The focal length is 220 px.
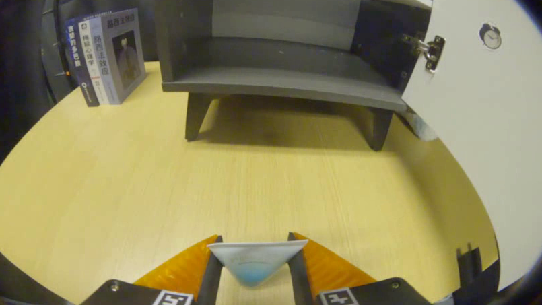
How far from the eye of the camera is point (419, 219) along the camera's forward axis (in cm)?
28.1

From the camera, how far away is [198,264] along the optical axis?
0.101m

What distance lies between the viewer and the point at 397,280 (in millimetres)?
68

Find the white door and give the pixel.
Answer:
[494,126]

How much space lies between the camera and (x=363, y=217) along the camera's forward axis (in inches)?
11.00

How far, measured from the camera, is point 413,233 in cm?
26.2

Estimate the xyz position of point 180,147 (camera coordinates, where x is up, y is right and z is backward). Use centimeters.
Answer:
(1.0, -14.7, -34.0)

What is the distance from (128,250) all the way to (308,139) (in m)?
0.342

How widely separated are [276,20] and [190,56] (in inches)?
10.25

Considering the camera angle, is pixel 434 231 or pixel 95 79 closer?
pixel 434 231

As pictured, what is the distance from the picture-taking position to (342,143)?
1.282ft

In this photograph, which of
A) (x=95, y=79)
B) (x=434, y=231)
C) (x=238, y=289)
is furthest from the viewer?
(x=95, y=79)

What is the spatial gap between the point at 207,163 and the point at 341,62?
335 mm

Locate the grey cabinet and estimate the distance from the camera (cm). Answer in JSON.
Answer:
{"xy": [286, 12], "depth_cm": 42.5}

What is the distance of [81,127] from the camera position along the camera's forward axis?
1.141 feet

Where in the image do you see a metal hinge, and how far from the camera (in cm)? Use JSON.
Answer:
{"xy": [427, 50], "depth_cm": 20.8}

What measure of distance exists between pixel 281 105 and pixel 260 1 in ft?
0.974

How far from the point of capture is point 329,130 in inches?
16.27

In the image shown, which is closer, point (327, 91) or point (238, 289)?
point (238, 289)

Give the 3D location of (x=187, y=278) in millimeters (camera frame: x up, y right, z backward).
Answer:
(-70, -39, -84)

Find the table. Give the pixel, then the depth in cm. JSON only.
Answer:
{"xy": [104, 186], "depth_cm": 26.2}
